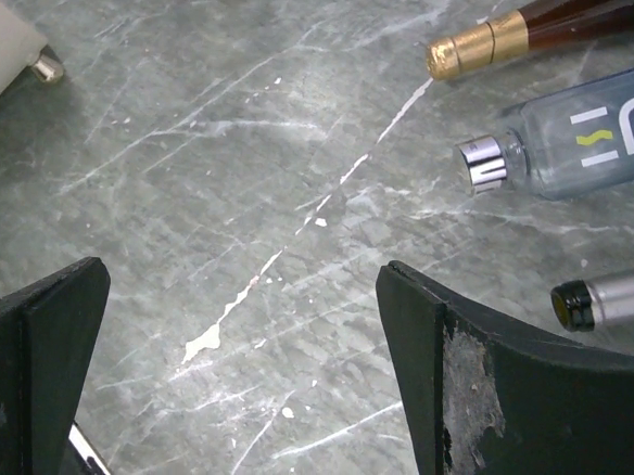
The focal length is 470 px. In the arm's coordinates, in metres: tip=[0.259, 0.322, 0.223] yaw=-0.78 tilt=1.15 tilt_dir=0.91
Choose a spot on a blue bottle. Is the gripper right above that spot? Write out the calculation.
Blue bottle: pixel (595, 133)
Going straight down, the gripper lands at: (330, 310)
Offset right in the picture ≈ 0.160 m
Offset up in the picture ≈ 0.088 m
Picture right, in the arm's axes = (cos(yaw), sin(yaw)) = (cos(-0.78), sin(-0.78)) = (0.711, -0.703)
Picture up, in the arm's axes = (-sin(yaw), cos(yaw)) = (0.703, 0.711)
Move = offset right · picture right + offset up · picture up = 0.160 · (0.711, -0.703) + 0.088 · (0.703, 0.711) = (0.176, -0.050) m
New position = tip + move = (0.259, 0.322) + (0.176, -0.050) = (0.435, 0.272) m
Distance to move = √(0.176² + (-0.050)²) = 0.183 m
Lined up (within 0.02 m)? 0.183 ≥ 0.02, so no
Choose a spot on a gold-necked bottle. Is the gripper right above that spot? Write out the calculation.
Gold-necked bottle: pixel (550, 20)
Going straight down, the gripper lands at: (330, 310)
Offset right in the picture ≈ 0.157 m
Offset up in the picture ≈ 0.178 m
Picture right, in the arm's axes = (cos(yaw), sin(yaw)) = (cos(-0.78), sin(-0.78)) = (0.711, -0.703)
Picture up, in the arm's axes = (-sin(yaw), cos(yaw)) = (0.703, 0.711)
Move = offset right · picture right + offset up · picture up = 0.157 · (0.711, -0.703) + 0.178 · (0.703, 0.711) = (0.237, 0.016) m
New position = tip + move = (0.259, 0.322) + (0.237, 0.016) = (0.496, 0.338) m
Distance to move = √(0.237² + 0.016²) = 0.238 m
Lined up (within 0.02 m)? 0.238 ≥ 0.02, so no
